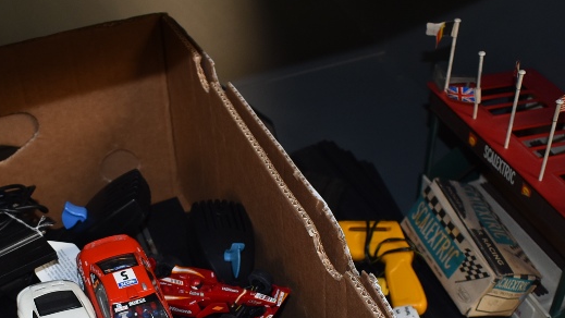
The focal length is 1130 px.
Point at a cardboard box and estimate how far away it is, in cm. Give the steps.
Location: (469, 248)
Endpoints: (421, 182), (515, 308)
Size in the image = sqrt((515 - 421)^2 + (308 - 182)^2) = 157 px
True size: about 14.2 cm
Distance = focal length * true size / size in the image = 1130 * 14.2 / 157 = 102.2 cm
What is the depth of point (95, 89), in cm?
99.9
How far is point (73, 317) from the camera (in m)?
0.852
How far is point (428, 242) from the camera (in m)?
1.058
